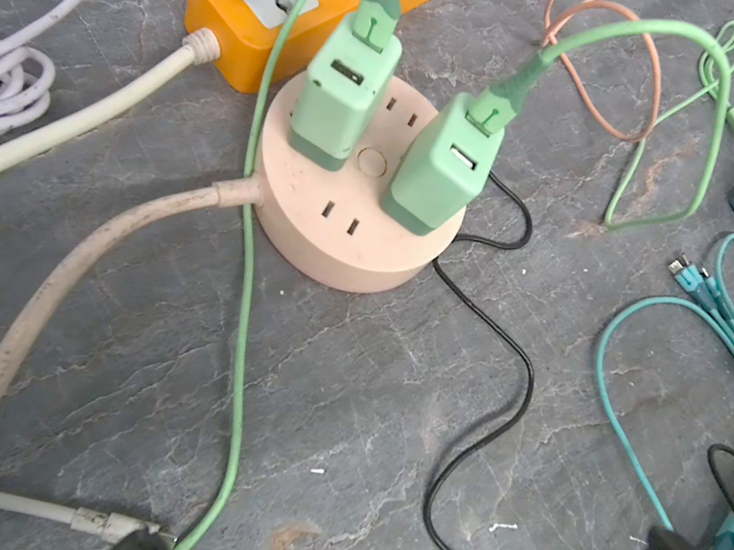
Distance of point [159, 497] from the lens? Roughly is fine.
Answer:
I'd estimate 195 millimeters.
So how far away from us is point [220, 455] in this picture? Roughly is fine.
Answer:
That's 206 millimeters.
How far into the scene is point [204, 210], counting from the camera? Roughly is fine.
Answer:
Roughly 232 millimeters.
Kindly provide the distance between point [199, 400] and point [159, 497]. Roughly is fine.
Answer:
That's roughly 33 millimeters.
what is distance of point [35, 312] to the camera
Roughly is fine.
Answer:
I'd say 163 millimeters.
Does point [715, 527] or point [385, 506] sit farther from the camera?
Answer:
It's point [715, 527].
